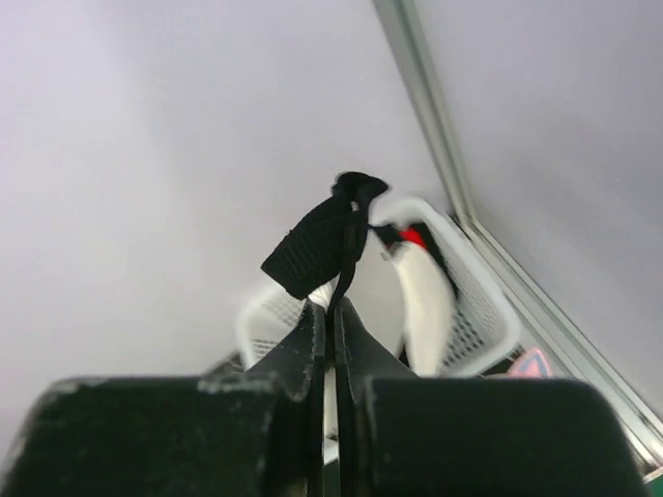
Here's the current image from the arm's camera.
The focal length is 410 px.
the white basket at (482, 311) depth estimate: 52.7 cm
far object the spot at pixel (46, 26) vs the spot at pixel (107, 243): The spot at pixel (107, 243)
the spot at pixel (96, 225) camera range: 43.9 cm
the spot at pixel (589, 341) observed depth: 54.1 cm
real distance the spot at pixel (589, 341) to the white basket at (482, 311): 15.8 cm
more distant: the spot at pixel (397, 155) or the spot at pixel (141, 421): The spot at pixel (397, 155)
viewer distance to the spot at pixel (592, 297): 45.6 cm
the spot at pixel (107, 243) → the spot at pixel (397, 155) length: 38.8 cm
